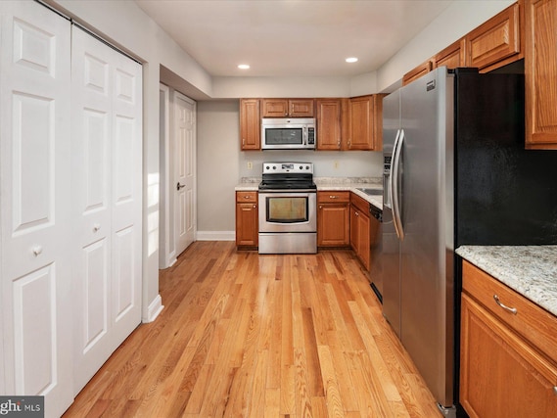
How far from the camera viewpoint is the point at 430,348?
83.7 inches

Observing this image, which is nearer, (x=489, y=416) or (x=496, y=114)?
(x=489, y=416)

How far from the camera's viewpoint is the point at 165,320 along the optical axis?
127 inches

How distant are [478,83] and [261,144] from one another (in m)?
4.11

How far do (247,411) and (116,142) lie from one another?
178 cm

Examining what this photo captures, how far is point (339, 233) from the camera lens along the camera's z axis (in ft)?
18.2

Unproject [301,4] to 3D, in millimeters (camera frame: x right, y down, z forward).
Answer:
(176, -1519, 3029)

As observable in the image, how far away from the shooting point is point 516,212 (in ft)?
6.29

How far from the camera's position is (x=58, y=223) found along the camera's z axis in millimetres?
1951

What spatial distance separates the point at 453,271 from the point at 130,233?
2114 mm

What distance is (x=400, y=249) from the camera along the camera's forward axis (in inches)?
103

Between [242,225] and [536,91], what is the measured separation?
4.29 m

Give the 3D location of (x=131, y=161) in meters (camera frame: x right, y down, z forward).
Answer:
(-1.02, -0.33, 2.87)

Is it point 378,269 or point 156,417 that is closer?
point 156,417

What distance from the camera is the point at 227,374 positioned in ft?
7.86

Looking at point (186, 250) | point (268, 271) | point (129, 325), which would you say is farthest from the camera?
point (186, 250)

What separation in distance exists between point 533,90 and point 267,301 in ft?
8.61

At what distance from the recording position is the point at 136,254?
3005 mm

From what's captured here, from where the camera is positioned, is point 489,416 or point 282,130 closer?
point 489,416

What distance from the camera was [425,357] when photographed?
2197 millimetres

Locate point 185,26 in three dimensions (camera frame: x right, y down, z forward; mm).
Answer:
(-798, -1566, 3537)

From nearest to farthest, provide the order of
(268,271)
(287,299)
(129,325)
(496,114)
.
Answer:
1. (496,114)
2. (129,325)
3. (287,299)
4. (268,271)

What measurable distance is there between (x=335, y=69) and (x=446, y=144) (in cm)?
369
